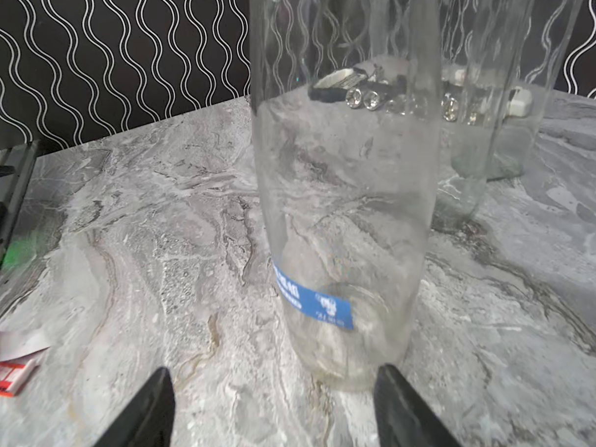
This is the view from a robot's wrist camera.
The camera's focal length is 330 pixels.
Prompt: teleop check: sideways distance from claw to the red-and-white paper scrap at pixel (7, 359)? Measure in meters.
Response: left 0.185 m

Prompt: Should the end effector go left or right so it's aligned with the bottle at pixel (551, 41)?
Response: right

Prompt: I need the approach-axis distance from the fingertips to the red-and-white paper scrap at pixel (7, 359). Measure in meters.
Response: 0.092 m

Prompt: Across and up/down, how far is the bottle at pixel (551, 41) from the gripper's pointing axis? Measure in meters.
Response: right 0.215 m, up 0.075 m

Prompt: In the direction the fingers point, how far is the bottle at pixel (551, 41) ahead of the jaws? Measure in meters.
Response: 0.223 m

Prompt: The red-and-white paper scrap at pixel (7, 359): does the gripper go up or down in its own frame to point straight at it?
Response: down

